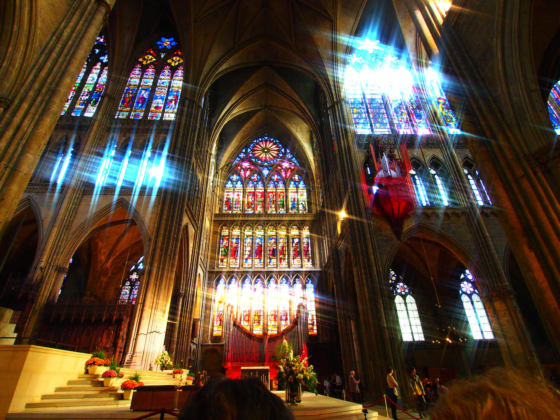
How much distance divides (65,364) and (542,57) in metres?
11.9

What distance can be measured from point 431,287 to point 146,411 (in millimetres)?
16179

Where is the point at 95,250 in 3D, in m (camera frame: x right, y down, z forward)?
(-10.34, 2.27, 17.88)

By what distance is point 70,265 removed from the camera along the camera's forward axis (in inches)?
714

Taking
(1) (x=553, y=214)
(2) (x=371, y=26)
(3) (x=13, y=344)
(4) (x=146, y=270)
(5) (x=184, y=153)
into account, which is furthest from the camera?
(2) (x=371, y=26)

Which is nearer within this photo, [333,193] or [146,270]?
[146,270]

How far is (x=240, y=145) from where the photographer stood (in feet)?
88.5

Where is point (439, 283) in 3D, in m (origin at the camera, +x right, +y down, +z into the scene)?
(8.52, 3.93, 17.06)

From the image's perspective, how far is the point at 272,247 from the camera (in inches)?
922

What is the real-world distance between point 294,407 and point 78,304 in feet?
38.1

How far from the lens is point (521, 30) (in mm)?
5965

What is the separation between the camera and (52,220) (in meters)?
13.3

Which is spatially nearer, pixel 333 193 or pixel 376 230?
pixel 376 230

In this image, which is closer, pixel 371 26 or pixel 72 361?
pixel 72 361

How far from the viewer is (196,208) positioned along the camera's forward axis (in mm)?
18547

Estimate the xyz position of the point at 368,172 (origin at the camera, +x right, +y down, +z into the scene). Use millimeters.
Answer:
(4143, -1750, 14906)

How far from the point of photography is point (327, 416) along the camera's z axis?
553 centimetres

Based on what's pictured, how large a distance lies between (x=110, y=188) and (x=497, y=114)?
15.0m

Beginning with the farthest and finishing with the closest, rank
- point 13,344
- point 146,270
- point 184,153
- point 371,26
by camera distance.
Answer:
point 371,26, point 184,153, point 146,270, point 13,344

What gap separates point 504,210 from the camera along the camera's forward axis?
580 centimetres

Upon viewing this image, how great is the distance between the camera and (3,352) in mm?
5738

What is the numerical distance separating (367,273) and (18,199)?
10.6m

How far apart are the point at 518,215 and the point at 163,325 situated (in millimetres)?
12370
